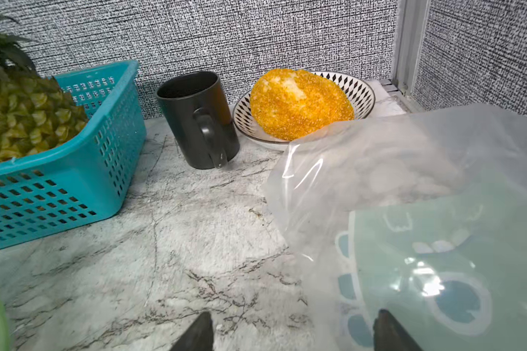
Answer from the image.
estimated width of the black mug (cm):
8
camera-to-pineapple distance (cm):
22
